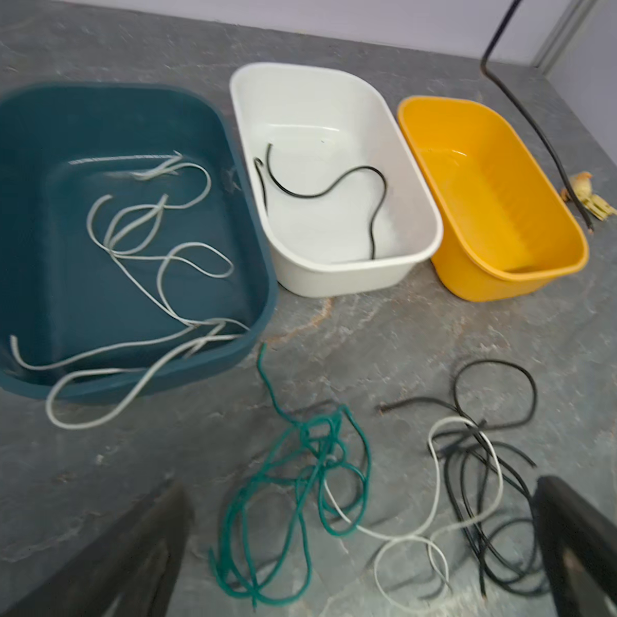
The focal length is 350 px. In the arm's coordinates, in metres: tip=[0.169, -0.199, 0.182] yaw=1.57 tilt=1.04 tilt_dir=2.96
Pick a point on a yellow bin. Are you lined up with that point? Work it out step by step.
Yellow bin: at (513, 236)
Where the gripper would land if lowered vertically: (277, 522)
Offset right in the image ≈ 0.262 m
Offset up in the image ≈ 0.288 m
Image right, in the arm's axes = (cos(yaw), sin(yaw)) = (cos(1.57), sin(1.57)) = (0.001, 1.000)
Image up, in the arm's axes = (-sin(yaw), cos(yaw)) = (-1.000, 0.001)
Move = offset right × image right + offset up × image up = 0.262 × (0.001, 1.000) + 0.288 × (-1.000, 0.001) = (-0.288, 0.262) m
New position = tip + move = (0.169, -0.199) + (-0.288, 0.262) = (-0.119, 0.063) m
Distance to move = √((-0.288)² + 0.262²) = 0.389 m
Lined up (within 0.02 m)? 0.389 ≥ 0.02, so no
